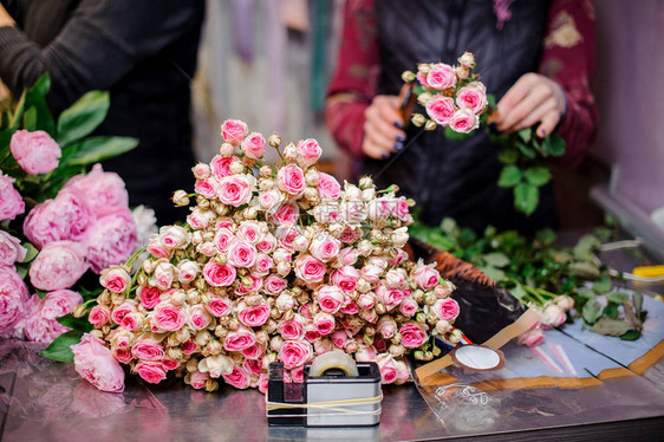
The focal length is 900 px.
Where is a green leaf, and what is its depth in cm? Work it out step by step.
Pixel: (101, 149)
Endpoints: (70, 157), (137, 140)
Apparent span = sqrt((137 - 70)**2 + (157 - 140)**2) = 69 px
Real span ~ 10.0 cm
Depth = focal length * real span / apparent span = 900 * 10.0 / 69 = 130.4 cm
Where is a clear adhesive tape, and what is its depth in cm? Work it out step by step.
Pixel: (333, 364)
Endpoints: (311, 364), (355, 363)
Apparent span = sqrt((355 - 311)**2 + (364 - 363)**2) = 44 px
Real span ~ 5.1 cm
Depth = focal length * real span / apparent span = 900 * 5.1 / 44 = 104.3 cm
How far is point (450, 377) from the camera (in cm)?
111.9
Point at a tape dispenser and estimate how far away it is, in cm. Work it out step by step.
Pixel: (326, 394)
Endpoints: (266, 400), (379, 388)
Apparent span = sqrt((379 - 266)**2 + (400 - 388)**2) = 114 px
Real span ~ 13.1 cm
Depth = focal length * real span / apparent span = 900 * 13.1 / 114 = 103.4 cm
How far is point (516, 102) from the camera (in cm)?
130.5
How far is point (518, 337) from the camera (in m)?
1.18
